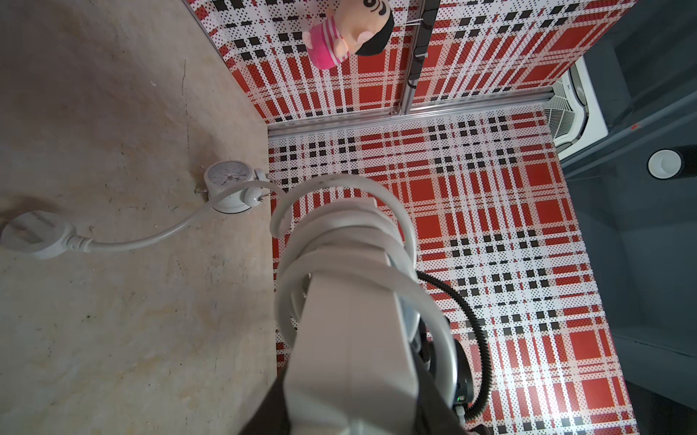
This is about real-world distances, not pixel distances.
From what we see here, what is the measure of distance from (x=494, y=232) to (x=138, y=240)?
0.838 meters

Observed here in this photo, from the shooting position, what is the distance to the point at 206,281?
40.3cm

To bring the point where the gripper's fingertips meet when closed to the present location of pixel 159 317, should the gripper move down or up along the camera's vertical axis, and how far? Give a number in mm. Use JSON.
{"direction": "down", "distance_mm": 69}

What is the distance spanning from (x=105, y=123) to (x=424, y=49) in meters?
0.589

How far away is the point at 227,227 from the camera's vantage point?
1.592 ft

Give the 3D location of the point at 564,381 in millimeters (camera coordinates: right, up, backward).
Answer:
(585, -432, -674)

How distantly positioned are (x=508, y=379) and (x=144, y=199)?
0.905 m

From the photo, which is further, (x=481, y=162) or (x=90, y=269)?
(x=481, y=162)

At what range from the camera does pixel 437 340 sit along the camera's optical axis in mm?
87

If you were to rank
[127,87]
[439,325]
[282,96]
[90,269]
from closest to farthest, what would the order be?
[439,325], [90,269], [127,87], [282,96]

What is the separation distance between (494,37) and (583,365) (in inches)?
33.74

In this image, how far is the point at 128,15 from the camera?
1.014ft

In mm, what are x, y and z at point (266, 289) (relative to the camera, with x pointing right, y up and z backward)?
(-222, -182, -636)

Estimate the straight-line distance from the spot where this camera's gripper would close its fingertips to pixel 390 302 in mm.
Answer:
28

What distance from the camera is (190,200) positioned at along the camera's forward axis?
38.5cm

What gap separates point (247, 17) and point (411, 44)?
1.210ft

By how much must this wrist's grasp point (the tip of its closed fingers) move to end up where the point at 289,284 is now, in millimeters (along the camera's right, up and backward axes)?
(-26, 24, -6)

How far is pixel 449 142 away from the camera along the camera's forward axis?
82.3 centimetres

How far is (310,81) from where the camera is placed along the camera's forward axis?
686 mm

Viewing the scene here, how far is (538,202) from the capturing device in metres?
0.771

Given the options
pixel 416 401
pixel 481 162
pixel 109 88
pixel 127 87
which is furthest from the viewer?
pixel 481 162

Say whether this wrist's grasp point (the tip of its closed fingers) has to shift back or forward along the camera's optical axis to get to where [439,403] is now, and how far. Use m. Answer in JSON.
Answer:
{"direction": "back", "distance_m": 0.031}

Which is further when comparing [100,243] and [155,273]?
[155,273]

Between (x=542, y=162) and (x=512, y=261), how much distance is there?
0.327m

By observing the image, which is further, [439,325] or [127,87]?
[127,87]

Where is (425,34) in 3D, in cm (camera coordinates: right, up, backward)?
(15.8, 36.5, -52.9)

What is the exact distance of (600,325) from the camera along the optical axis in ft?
2.289
